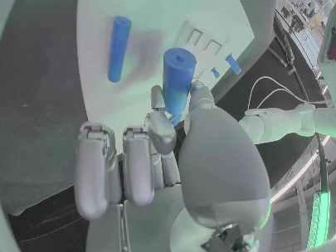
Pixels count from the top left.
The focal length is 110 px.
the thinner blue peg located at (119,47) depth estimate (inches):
2.9
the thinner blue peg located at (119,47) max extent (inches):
1.9
